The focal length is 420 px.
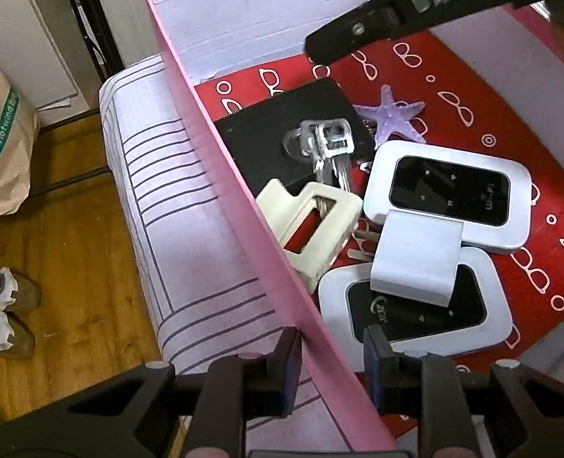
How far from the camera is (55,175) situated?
3.532 feet

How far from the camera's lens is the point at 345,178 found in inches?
9.26

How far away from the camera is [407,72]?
0.286m

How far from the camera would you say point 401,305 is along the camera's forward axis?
0.204 metres

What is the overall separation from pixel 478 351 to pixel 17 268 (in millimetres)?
1120

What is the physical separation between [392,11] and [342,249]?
12.2 centimetres

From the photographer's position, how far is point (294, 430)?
19.4 cm

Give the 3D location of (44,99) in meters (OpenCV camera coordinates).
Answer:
(-0.705, -0.376, 1.065)

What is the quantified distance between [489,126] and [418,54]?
0.269 ft

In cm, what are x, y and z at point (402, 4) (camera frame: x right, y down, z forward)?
(4.1, -8.0, 13.2)

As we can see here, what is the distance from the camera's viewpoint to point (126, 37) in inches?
36.07

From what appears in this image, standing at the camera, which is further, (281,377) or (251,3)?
(251,3)

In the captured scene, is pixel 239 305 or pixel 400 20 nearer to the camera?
pixel 400 20

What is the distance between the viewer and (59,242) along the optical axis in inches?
39.11

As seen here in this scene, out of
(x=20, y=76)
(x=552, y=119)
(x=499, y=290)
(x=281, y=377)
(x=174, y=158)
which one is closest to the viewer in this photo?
(x=281, y=377)

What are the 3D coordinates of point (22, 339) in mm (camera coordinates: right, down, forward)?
(-630, 258, 854)

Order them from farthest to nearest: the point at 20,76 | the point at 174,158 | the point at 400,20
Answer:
the point at 20,76 > the point at 174,158 > the point at 400,20

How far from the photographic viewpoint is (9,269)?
90.7cm

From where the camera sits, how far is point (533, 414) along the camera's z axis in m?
0.062

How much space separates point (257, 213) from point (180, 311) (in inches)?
4.78

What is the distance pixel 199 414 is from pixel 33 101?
127.7 centimetres

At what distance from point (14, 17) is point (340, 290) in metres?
1.073

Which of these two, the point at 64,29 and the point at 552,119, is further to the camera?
the point at 64,29
